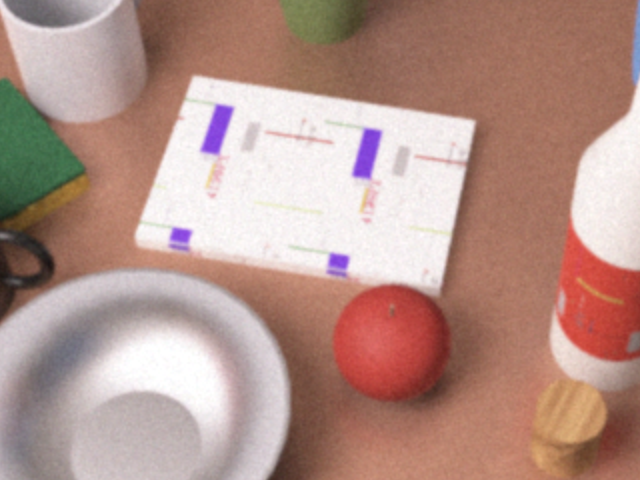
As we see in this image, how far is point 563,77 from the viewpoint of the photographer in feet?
3.587

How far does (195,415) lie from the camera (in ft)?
3.114

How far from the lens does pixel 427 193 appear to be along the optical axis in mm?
1025

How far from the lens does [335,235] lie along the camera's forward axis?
100.9cm

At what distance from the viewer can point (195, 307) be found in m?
0.955

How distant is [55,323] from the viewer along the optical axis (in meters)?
0.953

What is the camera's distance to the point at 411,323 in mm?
905

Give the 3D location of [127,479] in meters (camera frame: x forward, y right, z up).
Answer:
(0.928, -0.117, -0.147)

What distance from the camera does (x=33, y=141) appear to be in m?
1.047

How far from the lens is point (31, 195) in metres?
1.022

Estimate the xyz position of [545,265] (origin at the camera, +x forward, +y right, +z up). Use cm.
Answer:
(100.3, 15.5, -1.8)

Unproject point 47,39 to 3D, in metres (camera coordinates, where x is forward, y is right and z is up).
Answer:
(1.011, -0.183, 0.136)
